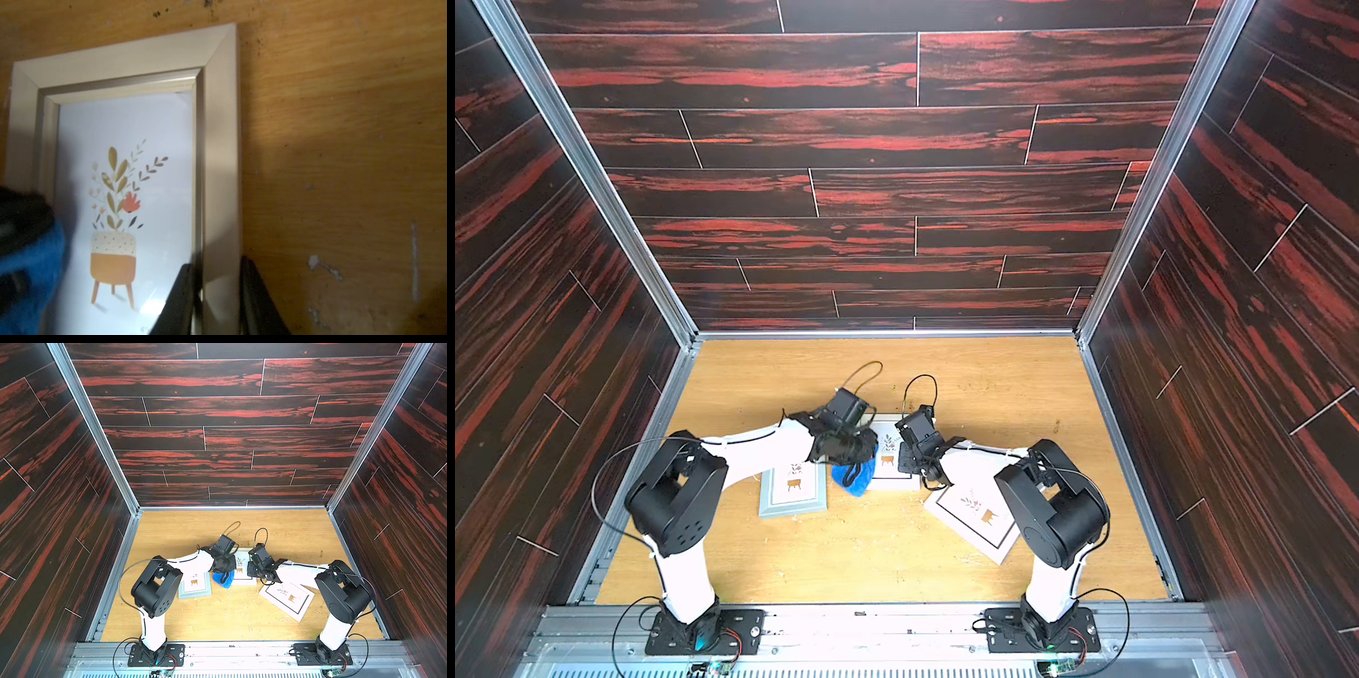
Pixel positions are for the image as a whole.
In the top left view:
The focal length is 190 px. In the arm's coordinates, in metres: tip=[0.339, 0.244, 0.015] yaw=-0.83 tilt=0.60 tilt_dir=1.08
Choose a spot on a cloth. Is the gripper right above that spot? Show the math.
Cloth: pixel (12, 261)
Going straight down, the gripper lands at: (207, 273)
Offset right in the picture ≈ -0.082 m
Offset up in the picture ≈ 0.010 m
Picture right, in the arm's axes = (cos(yaw), sin(yaw)) = (cos(-0.83), sin(-0.83)) = (0.675, -0.738)
Picture up, in the arm's axes = (-sin(yaw), cos(yaw)) = (0.738, 0.675)
Move = offset right × picture right + offset up × picture up = -0.082 × (0.675, -0.738) + 0.010 × (0.738, 0.675) = (-0.048, 0.067) m
Goal = tip + move = (0.339, 0.244) + (-0.048, 0.067) = (0.291, 0.311) m
Length of the move = √((-0.048)² + 0.067²) = 0.082 m
Lined up (within 0.02 m)? 0.082 ≥ 0.02, so no
